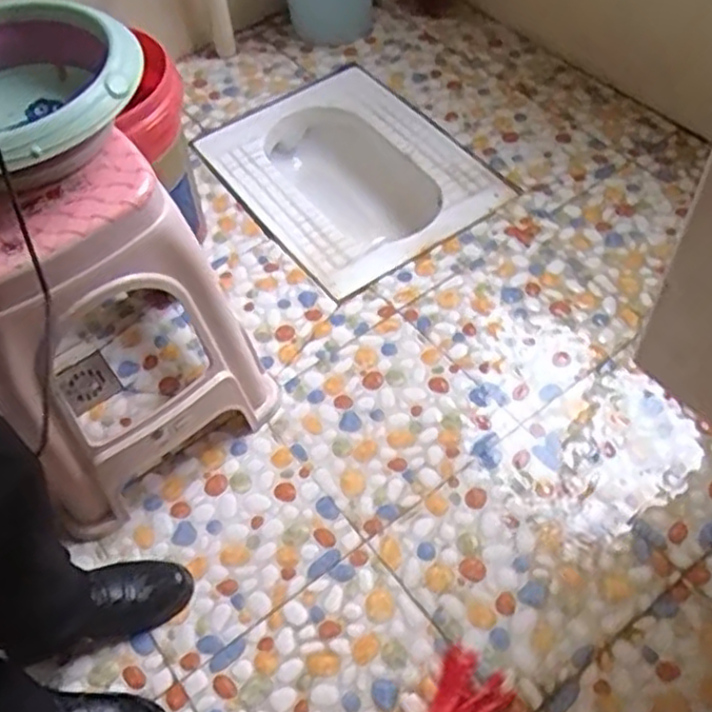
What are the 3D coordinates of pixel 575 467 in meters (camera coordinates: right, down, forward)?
(0.320, 0.162, 1.082)

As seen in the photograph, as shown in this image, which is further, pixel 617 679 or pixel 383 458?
pixel 383 458

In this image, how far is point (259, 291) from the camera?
1.338 meters

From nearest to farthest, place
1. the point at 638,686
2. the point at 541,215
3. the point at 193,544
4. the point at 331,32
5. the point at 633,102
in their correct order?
the point at 638,686, the point at 193,544, the point at 541,215, the point at 633,102, the point at 331,32

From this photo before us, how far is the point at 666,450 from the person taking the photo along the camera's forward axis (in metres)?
1.097

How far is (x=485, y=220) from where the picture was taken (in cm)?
142.0

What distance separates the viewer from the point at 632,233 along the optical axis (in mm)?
1392

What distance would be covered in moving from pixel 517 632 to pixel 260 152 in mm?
1094

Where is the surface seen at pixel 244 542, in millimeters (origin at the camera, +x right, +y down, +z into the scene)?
(-156, 263, 1043)

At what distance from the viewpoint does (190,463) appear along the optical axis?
3.689 ft

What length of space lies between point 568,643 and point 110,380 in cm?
80.4

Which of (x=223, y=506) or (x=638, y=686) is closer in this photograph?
(x=638, y=686)

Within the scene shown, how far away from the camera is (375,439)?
1.140 metres

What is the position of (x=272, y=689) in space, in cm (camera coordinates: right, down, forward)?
(-10.4, 41.3, 91.8)

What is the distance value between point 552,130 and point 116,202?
1.077 m

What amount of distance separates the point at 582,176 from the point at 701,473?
67.3cm

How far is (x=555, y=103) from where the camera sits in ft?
5.366

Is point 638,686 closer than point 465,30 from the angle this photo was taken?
Yes

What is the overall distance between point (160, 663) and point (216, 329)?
1.427 feet

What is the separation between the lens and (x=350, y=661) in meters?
0.932

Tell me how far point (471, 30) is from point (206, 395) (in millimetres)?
1240

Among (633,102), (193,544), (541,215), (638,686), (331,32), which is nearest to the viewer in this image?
(638,686)

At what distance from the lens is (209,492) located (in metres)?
1.092
